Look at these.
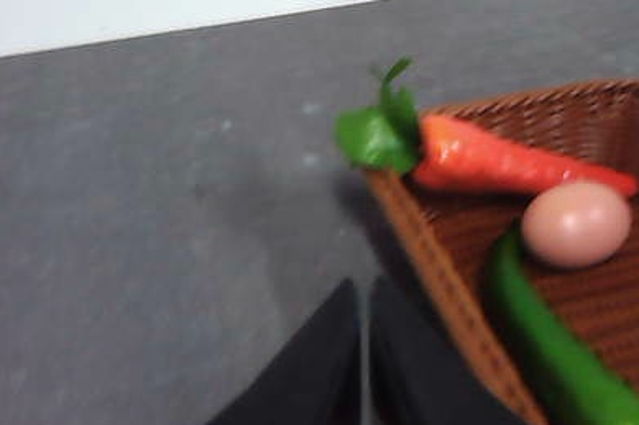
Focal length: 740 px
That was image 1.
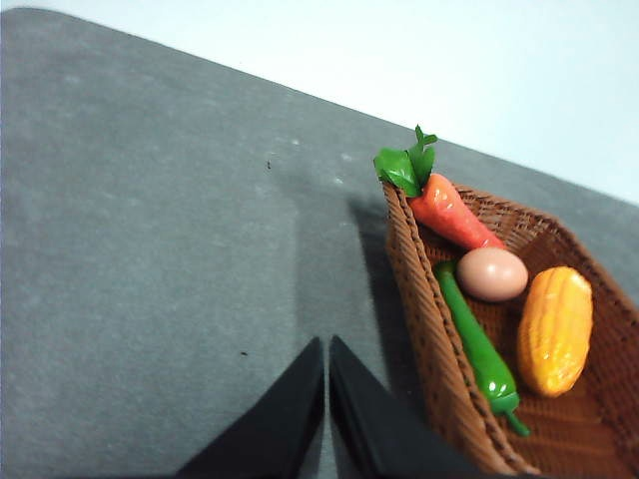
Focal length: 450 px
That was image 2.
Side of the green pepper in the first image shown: right.
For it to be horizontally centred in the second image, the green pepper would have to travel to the left.
